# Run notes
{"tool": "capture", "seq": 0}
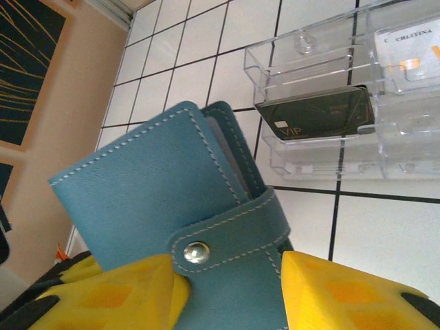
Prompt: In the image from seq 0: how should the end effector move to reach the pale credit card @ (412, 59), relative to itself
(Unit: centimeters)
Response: Right: 12.6 cm, up: 5.7 cm, forward: 12.6 cm.

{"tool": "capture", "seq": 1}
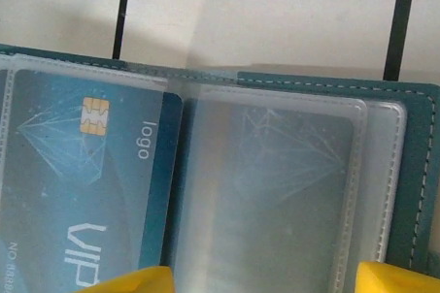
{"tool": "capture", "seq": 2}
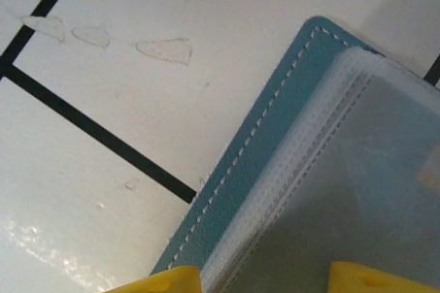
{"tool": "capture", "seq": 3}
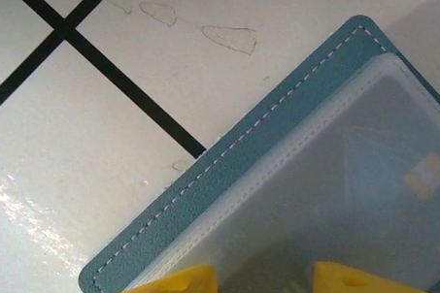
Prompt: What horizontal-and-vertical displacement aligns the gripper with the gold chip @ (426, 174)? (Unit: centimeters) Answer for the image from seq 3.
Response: Right: 4.2 cm, up: 2.1 cm.

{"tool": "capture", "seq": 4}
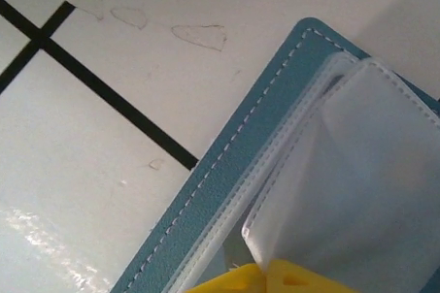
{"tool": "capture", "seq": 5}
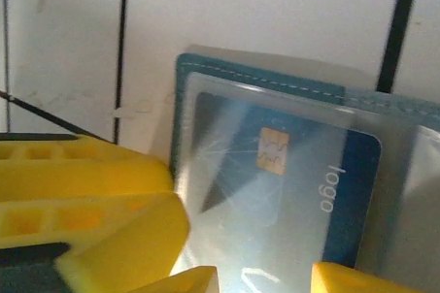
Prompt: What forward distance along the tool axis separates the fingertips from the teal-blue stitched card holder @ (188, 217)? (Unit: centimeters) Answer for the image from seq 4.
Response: 1.1 cm.

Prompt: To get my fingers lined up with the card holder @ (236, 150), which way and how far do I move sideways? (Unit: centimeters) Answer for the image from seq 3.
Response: Left: 0.7 cm.

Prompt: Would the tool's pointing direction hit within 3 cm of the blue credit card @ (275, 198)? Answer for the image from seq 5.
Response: Yes.

